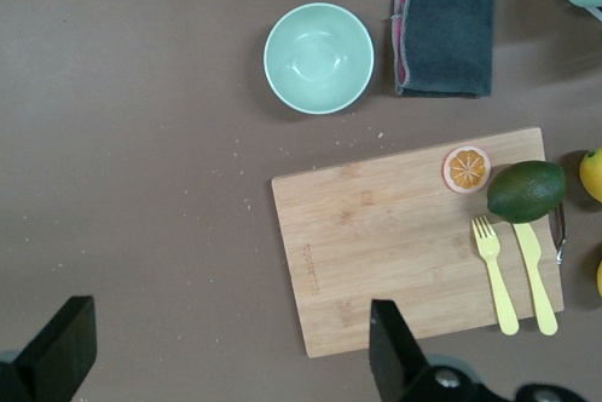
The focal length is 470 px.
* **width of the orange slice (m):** 0.056
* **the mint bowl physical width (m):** 0.119
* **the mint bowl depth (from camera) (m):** 0.547
